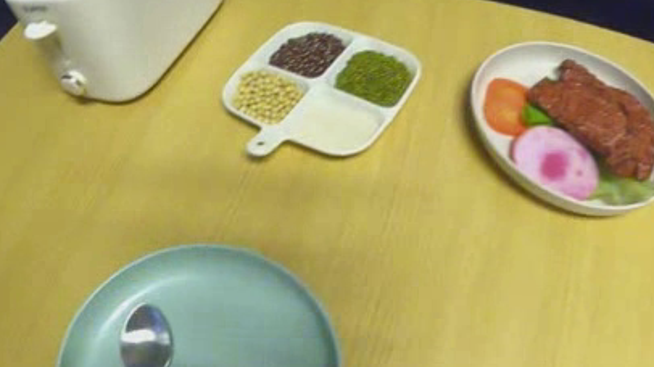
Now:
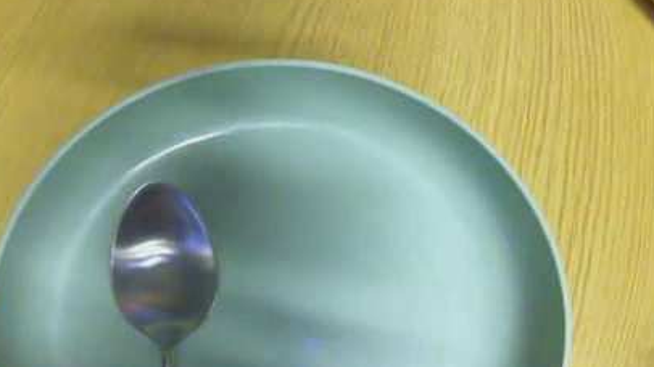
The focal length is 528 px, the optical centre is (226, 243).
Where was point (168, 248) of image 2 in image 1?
[148, 335]
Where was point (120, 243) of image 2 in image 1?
[125, 332]
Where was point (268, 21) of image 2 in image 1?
[214, 212]
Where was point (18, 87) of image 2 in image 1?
[78, 248]
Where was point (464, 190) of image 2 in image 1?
[300, 309]
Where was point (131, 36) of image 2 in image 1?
[140, 221]
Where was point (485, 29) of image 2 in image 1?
[346, 206]
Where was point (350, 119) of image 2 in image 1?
[242, 273]
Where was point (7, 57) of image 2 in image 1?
[72, 229]
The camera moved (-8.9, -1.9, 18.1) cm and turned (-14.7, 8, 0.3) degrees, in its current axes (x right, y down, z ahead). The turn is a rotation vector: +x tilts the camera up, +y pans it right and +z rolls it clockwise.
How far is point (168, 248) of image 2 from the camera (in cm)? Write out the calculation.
Match in image 1: (148, 335)
Lens distortion: too large to triangulate
Depth by eye ≈ 19.0 cm
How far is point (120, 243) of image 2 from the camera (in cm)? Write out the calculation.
Match in image 1: (125, 332)
Lens distortion: too large to triangulate
Depth by eye ≈ 19.3 cm
